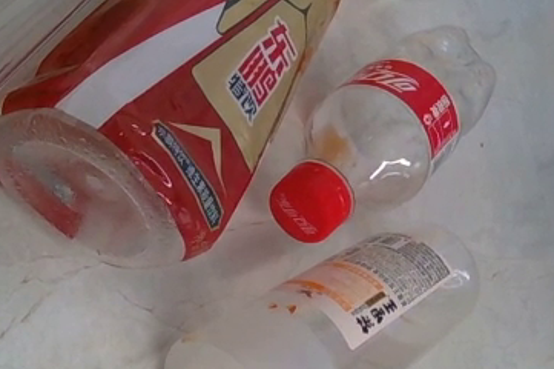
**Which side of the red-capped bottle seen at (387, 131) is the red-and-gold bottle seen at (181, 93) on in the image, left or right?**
Left.

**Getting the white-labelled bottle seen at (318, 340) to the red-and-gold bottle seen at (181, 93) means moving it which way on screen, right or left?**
Left.

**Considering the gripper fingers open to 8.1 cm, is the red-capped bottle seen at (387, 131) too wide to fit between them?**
No.

